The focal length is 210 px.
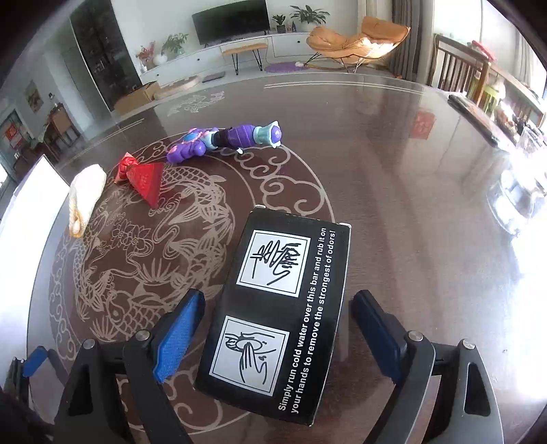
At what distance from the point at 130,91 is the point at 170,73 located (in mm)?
760

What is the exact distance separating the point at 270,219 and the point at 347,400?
112mm

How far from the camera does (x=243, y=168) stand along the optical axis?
18.2 centimetres

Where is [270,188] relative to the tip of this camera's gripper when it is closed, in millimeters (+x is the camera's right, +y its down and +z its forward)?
(-6, -73, 36)

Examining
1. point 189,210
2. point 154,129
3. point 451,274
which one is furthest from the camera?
point 154,129

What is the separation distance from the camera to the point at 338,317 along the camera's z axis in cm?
8.2

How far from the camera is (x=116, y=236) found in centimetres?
16.3

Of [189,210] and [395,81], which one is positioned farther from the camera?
[395,81]

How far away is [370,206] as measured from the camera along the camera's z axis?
0.146 metres

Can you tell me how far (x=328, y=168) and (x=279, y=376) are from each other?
156 millimetres

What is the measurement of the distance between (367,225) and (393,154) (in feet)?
0.311

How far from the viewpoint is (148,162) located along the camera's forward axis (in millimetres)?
216

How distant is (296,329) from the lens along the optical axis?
0.081m

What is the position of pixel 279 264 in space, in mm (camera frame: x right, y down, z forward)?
(1, 14, 97)

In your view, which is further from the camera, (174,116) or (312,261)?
(174,116)

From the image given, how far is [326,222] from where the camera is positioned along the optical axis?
0.105 m

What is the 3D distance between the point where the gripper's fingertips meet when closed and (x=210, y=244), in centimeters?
5.9

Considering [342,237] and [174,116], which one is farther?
[174,116]

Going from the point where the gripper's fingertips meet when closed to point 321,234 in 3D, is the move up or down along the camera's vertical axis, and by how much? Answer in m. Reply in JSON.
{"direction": "up", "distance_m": 0.036}

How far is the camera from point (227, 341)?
0.268 ft

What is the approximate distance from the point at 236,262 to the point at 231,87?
1.159 feet

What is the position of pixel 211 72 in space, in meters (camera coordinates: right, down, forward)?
(-0.795, -1.968, 1.904)

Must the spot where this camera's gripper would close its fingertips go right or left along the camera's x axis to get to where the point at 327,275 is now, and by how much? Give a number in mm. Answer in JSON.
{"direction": "right", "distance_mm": 21}

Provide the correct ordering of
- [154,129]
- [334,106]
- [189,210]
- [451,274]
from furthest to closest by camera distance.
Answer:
[154,129] > [334,106] > [189,210] > [451,274]

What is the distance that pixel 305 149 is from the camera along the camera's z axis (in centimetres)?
18.6

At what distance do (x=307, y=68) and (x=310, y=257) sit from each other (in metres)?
2.148

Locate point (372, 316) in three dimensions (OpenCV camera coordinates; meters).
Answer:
(0.045, 0.039, 0.088)
